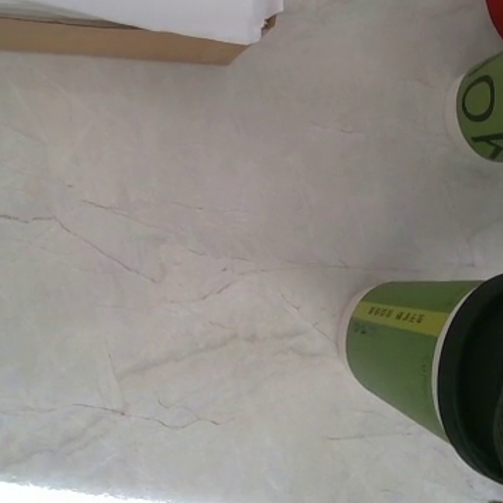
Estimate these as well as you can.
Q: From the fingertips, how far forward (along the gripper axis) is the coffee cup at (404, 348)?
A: 130 millimetres
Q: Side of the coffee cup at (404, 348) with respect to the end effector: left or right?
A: Right
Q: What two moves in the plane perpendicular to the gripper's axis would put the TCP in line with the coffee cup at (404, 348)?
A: 76 millimetres right, 99 millimetres down
